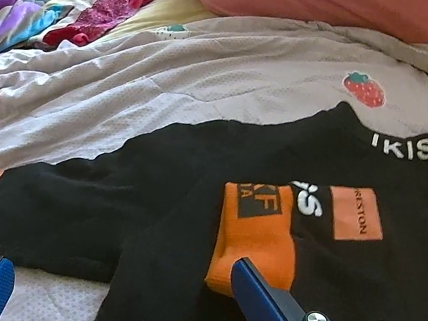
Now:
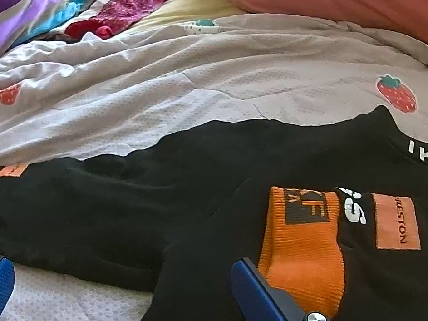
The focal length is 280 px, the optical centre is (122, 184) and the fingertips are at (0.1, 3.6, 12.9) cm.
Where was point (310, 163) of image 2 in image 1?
[269, 161]
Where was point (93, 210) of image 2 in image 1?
[62, 210]
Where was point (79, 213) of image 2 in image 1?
[49, 213]
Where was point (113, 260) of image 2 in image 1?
[79, 255]
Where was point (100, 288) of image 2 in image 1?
[68, 280]
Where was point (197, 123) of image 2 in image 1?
[160, 126]
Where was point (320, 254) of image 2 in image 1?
[272, 246]
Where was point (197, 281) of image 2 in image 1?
[151, 271]
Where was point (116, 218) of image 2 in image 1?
[81, 217]
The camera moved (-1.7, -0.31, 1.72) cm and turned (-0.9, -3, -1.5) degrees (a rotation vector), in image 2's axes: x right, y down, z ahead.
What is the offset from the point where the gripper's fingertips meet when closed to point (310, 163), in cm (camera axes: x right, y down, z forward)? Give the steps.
Same point in image 1: (269, 161)
Lens distortion: too large to triangulate
Depth by eye ≈ 17.6 cm
Right of the camera ≈ 14.2 cm
Down from the camera ≈ -1.6 cm
Offset = (right, down, depth) − fingertips = (14.2, -1.6, 17.6) − (0.1, 3.6, 12.9) = (14.1, -5.2, 4.7) cm
Between the fingers? no
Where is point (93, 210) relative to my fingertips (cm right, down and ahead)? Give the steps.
Same point in image 1: (62, 210)
Lens distortion: too large to triangulate
Depth by eye ≈ 22.5 cm
Right of the camera = (x − centre x) × depth ÷ focal length = (93 − 122) × 22.5 ÷ 280 = -2.3 cm
Down from the camera = (y − centre y) × depth ÷ focal length = (210 − 184) × 22.5 ÷ 280 = 2.1 cm
Offset = (right, down, depth) − fingertips = (-2.3, 2.1, 22.5) − (0.1, 3.6, 12.9) = (-2.4, -1.5, 9.6) cm
Between the fingers? no
